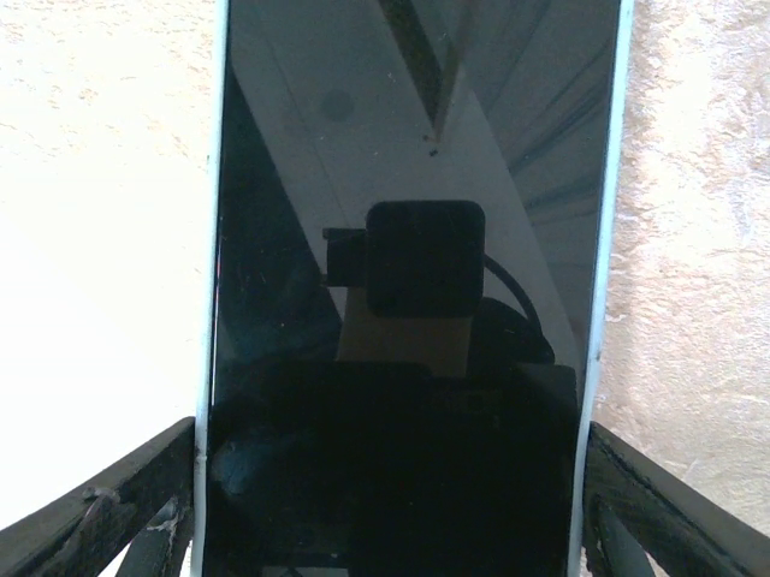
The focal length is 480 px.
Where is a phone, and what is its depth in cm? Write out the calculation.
Location: (418, 150)
Edge pixels: (217, 276), (603, 298)
Span in the image = √((603 - 217)² + (298 - 276)²) = 387 px
Actual span ≈ 7.2 cm
Distance from the camera = focal length × actual span / span in the image = 480 × 7.2 / 387 = 8.9 cm
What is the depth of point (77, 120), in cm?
9.6
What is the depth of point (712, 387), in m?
0.10
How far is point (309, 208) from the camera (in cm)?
8.7
